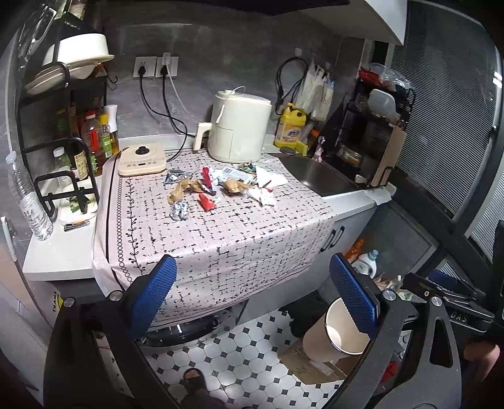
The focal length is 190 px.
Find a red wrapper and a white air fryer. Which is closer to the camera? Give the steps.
Red wrapper: pixel (206, 201), depth ~ 46.9 cm
White air fryer: pixel (238, 126), depth ~ 63.0 cm
Comparison: 46.9 < 63.0
Closer to the camera: red wrapper
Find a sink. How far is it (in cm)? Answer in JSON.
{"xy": [318, 173], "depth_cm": 97.7}
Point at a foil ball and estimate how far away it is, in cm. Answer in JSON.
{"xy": [180, 210], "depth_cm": 45.7}
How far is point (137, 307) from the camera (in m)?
0.07
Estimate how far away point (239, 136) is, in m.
0.65
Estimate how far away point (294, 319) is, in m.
1.12
